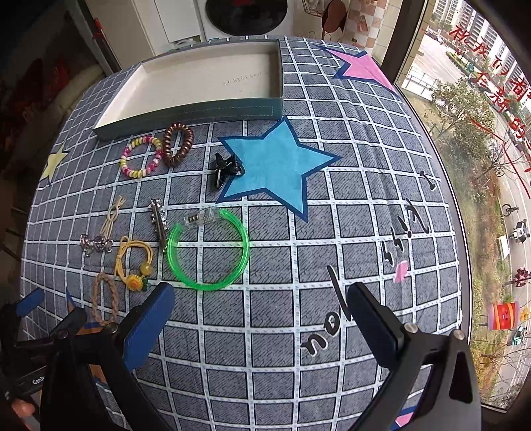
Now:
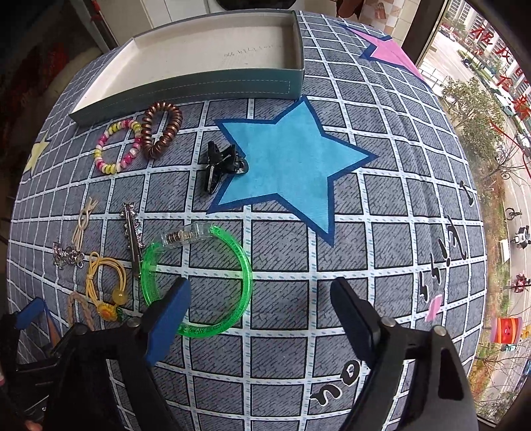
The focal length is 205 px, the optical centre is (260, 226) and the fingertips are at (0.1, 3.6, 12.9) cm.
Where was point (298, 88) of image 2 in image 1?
[279, 111]
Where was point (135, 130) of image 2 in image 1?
[156, 145]
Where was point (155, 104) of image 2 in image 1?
[173, 125]
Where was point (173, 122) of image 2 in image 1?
[187, 139]
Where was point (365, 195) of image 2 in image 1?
[331, 185]
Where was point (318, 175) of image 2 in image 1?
[295, 173]
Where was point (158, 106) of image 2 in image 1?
[175, 126]
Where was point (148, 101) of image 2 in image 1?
[164, 122]
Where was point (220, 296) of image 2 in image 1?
[227, 260]
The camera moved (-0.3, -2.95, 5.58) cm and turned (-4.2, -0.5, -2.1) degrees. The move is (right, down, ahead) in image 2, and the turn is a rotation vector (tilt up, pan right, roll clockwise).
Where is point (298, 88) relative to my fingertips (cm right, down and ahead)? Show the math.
Same point in image 1: (279, 111)
Lens distortion: too large to triangulate
Depth ≈ 14.6 cm
Right of the camera ≈ 3.3 cm
Down from the camera ≈ -12.0 cm
From the fingertips = (right, down, depth) - fingertips = (3.3, -12.0, 14.6) - (0.1, 3.6, 12.9) = (3.2, -15.6, 1.7) cm
Between the fingers? no
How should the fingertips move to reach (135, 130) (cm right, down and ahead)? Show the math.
Same point in image 1: (156, 145)
Lens distortion: too large to triangulate
Depth ≈ 15.6 cm
Right of the camera ≈ -12.1 cm
Down from the camera ≈ -9.3 cm
From the fingertips = (right, down, depth) - fingertips = (-12.1, -9.3, 15.6) - (0.1, 3.6, 12.9) = (-12.2, -12.9, 2.7) cm
Between the fingers? no
